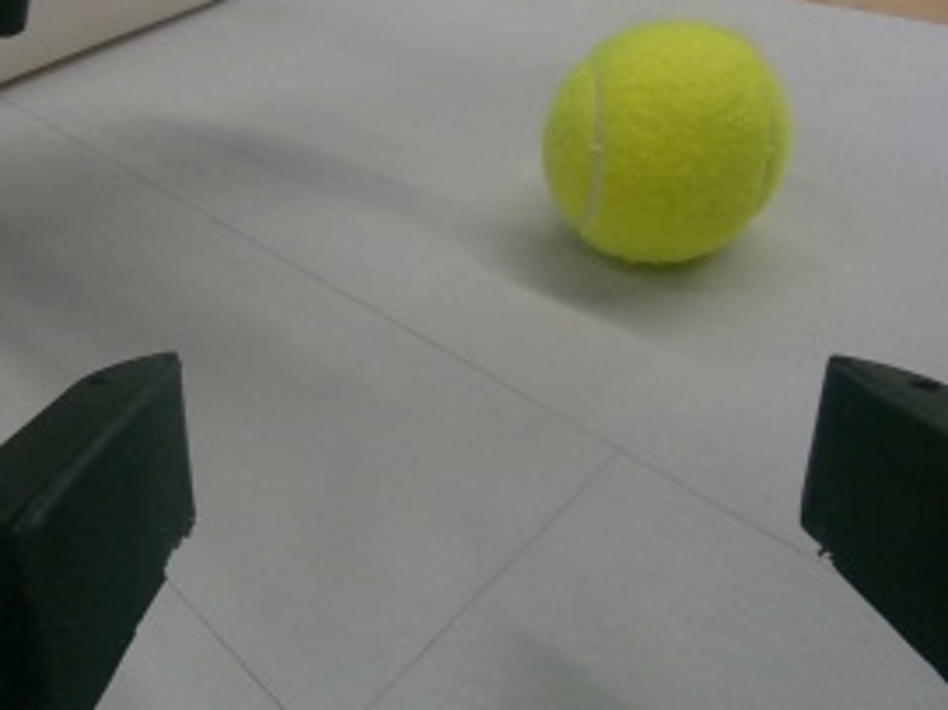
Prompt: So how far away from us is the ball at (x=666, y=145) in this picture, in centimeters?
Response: 19.0

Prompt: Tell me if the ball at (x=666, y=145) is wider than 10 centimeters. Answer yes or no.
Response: no

